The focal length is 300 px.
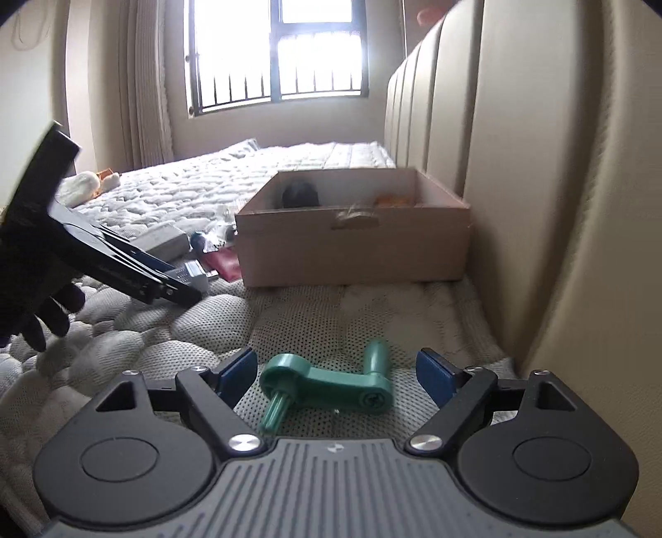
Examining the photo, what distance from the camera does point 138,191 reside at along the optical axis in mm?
719

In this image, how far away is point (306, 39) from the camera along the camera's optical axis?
1728 millimetres

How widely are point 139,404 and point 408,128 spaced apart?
27.33 inches

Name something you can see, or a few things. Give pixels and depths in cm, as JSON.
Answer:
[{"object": "crank", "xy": [331, 389], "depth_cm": 12.1}]

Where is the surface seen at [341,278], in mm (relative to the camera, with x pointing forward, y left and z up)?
(264, -3, -1)

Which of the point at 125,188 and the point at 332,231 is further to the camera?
the point at 125,188

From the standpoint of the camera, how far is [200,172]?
2.839ft

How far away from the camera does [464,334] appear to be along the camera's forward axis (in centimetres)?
20.7

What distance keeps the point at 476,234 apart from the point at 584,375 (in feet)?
0.562

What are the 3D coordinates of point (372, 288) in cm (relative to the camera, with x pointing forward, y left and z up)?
(26.0, -2.9, -0.9)

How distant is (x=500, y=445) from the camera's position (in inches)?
1.96

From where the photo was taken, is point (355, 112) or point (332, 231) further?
point (355, 112)

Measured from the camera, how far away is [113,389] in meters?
0.063

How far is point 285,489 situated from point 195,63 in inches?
105.00

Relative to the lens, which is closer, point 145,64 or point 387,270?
point 387,270

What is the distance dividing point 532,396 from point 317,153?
1077 mm

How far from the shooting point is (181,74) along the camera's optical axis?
5.840ft

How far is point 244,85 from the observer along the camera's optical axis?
1.908 meters
